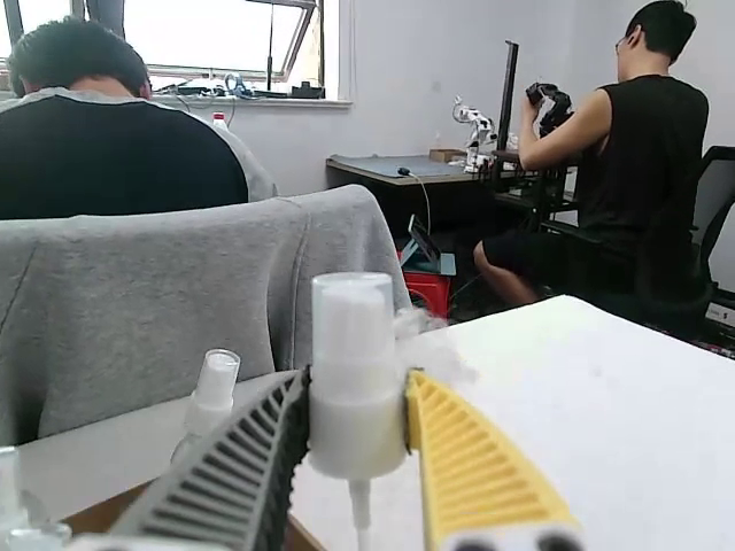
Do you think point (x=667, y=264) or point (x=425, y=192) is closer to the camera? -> point (x=667, y=264)
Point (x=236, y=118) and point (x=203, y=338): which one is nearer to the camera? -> point (x=203, y=338)
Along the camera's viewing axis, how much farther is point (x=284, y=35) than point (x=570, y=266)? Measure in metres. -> 0.44
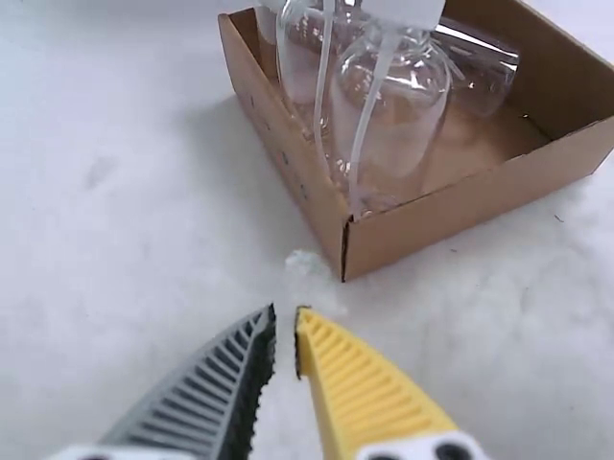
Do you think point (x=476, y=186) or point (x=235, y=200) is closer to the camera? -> point (x=476, y=186)
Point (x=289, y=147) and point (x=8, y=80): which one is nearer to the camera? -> point (x=289, y=147)
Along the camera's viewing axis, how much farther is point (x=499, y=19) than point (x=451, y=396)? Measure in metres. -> 0.09
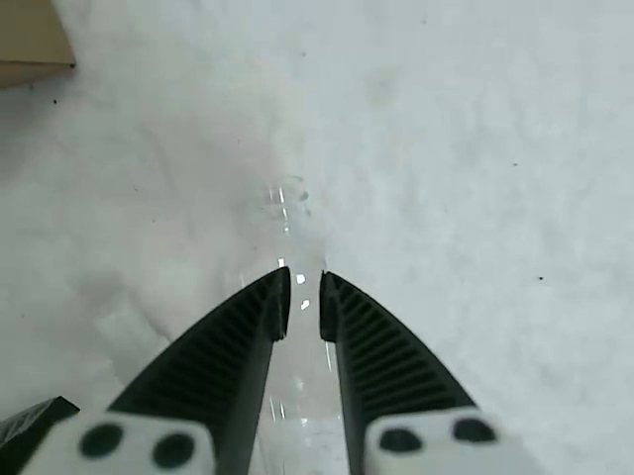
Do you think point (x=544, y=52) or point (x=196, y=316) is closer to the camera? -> point (x=544, y=52)
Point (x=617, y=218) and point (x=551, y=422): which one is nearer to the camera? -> point (x=617, y=218)
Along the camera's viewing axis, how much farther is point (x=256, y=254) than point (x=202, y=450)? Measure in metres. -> 0.09
